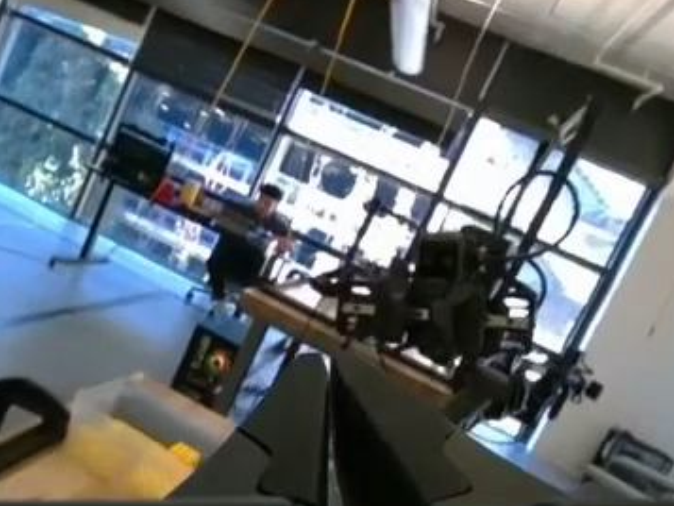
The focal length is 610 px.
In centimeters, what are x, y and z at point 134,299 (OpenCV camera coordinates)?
(-141.9, 32.4, 415.8)

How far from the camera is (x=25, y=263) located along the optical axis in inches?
149.10

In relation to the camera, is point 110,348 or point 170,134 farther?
point 170,134

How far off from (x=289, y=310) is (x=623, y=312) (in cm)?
335.1

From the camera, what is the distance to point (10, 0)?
481.0cm

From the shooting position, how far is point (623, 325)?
180.37 inches

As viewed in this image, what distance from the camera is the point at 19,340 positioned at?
271.8 centimetres

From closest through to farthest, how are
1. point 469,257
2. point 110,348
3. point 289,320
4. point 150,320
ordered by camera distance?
1. point 469,257
2. point 289,320
3. point 110,348
4. point 150,320

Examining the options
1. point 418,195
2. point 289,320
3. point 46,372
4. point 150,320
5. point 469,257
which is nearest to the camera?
point 469,257

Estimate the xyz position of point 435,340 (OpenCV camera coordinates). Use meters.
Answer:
(0.088, 0.081, 0.573)

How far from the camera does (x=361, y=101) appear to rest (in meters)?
4.615

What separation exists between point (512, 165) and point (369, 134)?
41.34 inches

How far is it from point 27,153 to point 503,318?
5.069 meters

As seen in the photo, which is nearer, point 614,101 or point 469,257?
point 469,257

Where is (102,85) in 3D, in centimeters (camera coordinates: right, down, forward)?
(-186.1, -132.7, 472.3)

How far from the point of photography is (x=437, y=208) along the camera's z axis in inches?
179.95

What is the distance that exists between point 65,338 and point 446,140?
9.745ft

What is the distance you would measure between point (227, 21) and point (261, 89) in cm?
58.3

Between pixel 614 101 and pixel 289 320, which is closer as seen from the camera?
pixel 289 320

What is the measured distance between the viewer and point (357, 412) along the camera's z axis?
8.3cm

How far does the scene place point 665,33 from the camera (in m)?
3.967

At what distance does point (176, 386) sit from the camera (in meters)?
2.639

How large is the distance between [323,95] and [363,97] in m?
0.293
